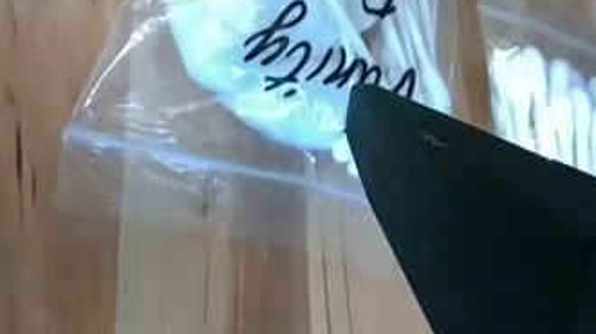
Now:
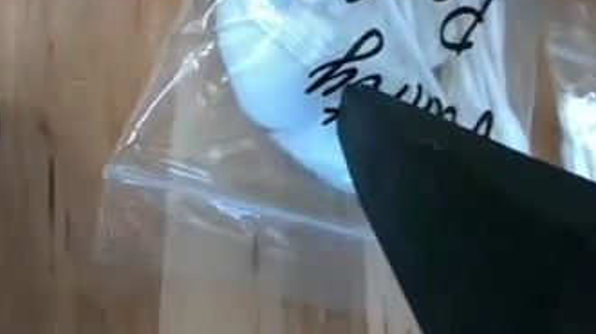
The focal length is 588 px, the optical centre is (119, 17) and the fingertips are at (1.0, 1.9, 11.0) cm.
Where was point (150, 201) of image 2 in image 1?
[108, 159]
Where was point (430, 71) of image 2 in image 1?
[358, 35]
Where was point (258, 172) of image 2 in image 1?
[205, 130]
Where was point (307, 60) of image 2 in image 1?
[243, 30]
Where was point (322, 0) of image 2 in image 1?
out of view
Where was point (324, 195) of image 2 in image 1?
[266, 149]
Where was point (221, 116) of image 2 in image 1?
[170, 82]
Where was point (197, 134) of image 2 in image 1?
[148, 99]
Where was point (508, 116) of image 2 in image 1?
[431, 72]
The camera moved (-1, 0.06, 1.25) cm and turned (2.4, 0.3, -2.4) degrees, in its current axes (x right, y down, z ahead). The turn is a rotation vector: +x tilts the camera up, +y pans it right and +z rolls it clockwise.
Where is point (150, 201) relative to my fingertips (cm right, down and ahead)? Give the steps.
In image 1: (108, 159)
Lens distortion: small
Corrected for the turn = (108, 159) rotated by (-2.4, -0.3, 2.4) degrees = (98, 185)
Shift in x = 98 - 150 = -52 px
Pixels from centre = 98 - 119 = -21 px
Depth = (focal length * move right - pixels from centre * move ahead) / shift = (588 * (-1) - (-21) * 1.25) / (-52) = (-588 - (-26.25)) / (-52) = -561.75 / (-52) = 10.8 cm
Right of the camera = (x - centre x) * depth / focal length = (150 - 119) * 10.8 / 588 = 0.6 cm
Down from the camera = (y - centre y) * depth / focal length = (201 - 17) * 10.8 / 588 = 3.4 cm
From the fingertips = (right, down, depth) - fingertips = (0.6, 3.4, 10.8) - (1.0, 1.9, 11.0) = (-0.4, 1.5, -0.2) cm
Between the fingers? maybe
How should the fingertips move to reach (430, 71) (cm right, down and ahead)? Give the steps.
In image 1: (358, 35)
Lens distortion: small
Corrected for the turn = (358, 35) rotated by (-2.4, -0.3, 2.4) degrees = (354, 70)
Shift in x = 354 - 430 = -76 px
Pixels from centre = 354 - 119 = 235 px
Depth = (focal length * move right - pixels from centre * move ahead) / shift = (588 * (-1) - 235 * 1.25) / (-76) = (-588 - 293.75) / (-76) = -881.75 / (-76) = 11.6 cm
Right of the camera = (x - centre x) * depth / focal length = (430 - 119) * 11.6 / 588 = 6.1 cm
Down from the camera = (y - centre y) * depth / focal length = (71 - 17) * 11.6 / 588 = 1.1 cm
From the fingertips = (right, down, depth) - fingertips = (6.1, 1.1, 11.6) - (1.0, 1.9, 11.0) = (5.1, -0.8, 0.6) cm
Between the fingers? no
